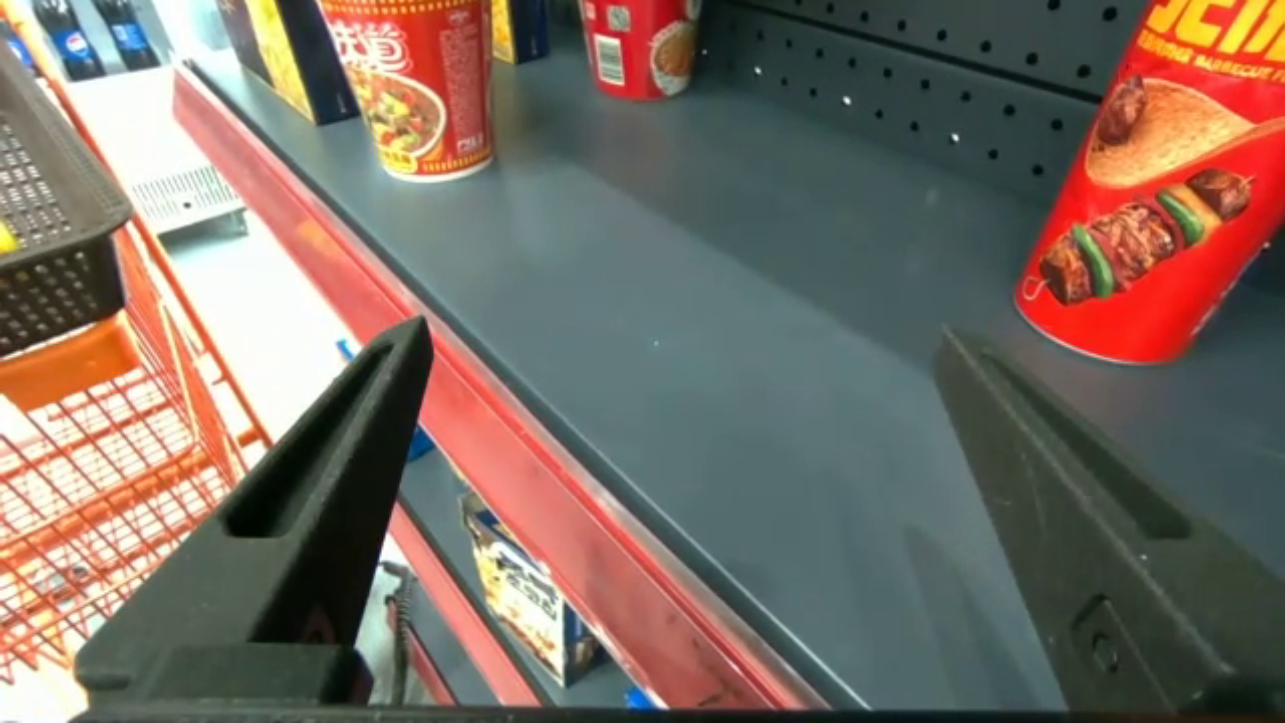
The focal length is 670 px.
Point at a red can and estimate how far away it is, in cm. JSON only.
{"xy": [639, 31], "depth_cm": 44.2}
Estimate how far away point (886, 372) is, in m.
0.27
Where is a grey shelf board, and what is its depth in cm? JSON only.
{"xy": [703, 264], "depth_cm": 32.5}
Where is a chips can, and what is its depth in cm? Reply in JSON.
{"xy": [1171, 201], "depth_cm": 22.9}
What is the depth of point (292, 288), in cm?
172.2
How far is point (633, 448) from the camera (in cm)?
24.2
